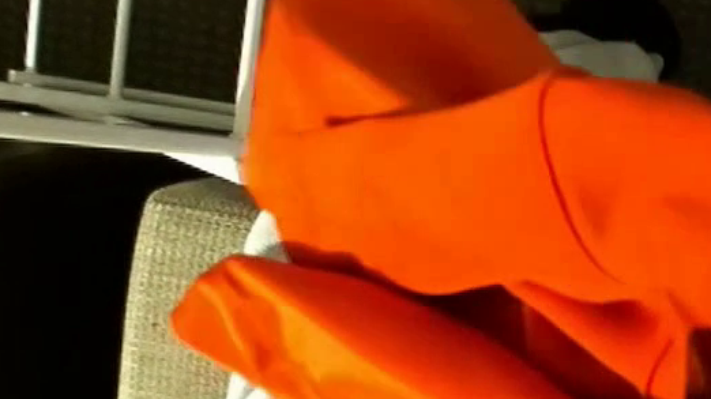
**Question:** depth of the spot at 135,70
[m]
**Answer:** 1.40

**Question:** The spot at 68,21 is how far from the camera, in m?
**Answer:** 1.41

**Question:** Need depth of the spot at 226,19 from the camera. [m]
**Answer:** 1.36

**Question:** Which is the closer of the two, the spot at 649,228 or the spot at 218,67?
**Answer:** spot at 649,228

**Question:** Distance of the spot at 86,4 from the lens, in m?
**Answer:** 1.41

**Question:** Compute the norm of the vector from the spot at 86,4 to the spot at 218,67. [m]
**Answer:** 0.18

